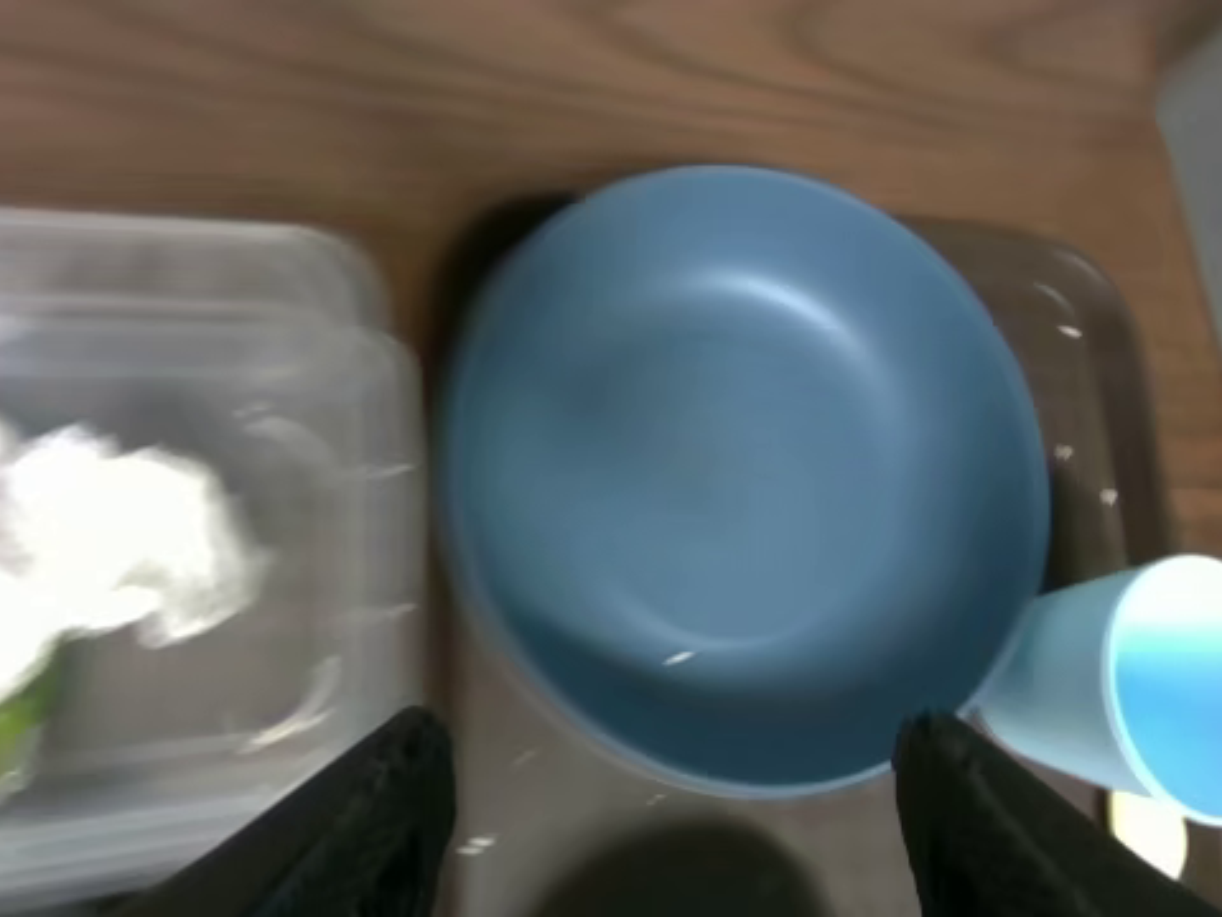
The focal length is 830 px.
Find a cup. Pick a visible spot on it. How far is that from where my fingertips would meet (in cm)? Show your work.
Where the fingertips would meet: pixel (665, 753), depth ≈ 9.5 cm
Cup: pixel (1144, 696), depth ≈ 29.3 cm
Ahead = object depth - fingertip depth = 29.3 - 9.5 = 19.8 cm
Right of the fingertips ≈ 16.9 cm
Down from the fingertips ≈ 5.1 cm
Straight-line distance = √(ahead² + right² + down²) = √(19.8² + 16.9² + 5.1²) = 26.5 cm
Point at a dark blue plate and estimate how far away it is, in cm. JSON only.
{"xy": [744, 467], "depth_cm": 30.7}
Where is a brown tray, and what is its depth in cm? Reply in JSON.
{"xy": [568, 818], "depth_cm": 26.6}
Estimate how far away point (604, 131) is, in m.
0.33
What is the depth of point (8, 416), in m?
0.25
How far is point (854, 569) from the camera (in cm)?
31.0
